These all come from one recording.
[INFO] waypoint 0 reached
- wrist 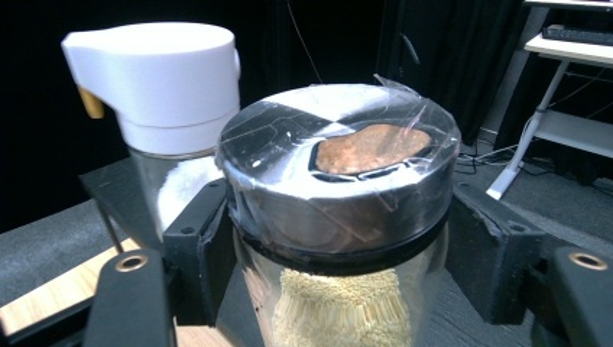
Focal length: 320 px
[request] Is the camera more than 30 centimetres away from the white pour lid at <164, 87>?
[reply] nope
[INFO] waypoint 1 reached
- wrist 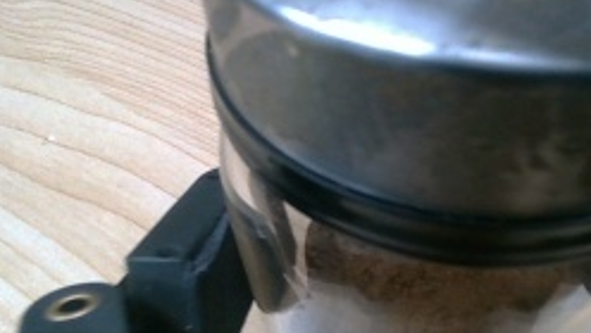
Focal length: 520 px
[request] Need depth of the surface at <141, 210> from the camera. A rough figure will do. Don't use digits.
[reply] sixteen centimetres
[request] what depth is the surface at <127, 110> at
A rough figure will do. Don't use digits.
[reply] eighteen centimetres
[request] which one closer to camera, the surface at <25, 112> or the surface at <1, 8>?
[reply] the surface at <25, 112>
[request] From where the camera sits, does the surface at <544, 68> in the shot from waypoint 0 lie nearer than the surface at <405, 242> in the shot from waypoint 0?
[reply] nope
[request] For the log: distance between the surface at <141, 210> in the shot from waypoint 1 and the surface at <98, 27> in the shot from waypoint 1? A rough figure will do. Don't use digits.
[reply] ten centimetres
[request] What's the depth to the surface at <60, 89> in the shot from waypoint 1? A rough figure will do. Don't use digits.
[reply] nineteen centimetres
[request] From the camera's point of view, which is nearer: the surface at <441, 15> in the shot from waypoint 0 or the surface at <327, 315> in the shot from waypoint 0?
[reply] the surface at <327, 315> in the shot from waypoint 0
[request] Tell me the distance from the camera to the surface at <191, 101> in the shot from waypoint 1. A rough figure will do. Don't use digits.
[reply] eighteen centimetres
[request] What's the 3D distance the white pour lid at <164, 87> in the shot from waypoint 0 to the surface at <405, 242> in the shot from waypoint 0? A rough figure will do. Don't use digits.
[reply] fourteen centimetres
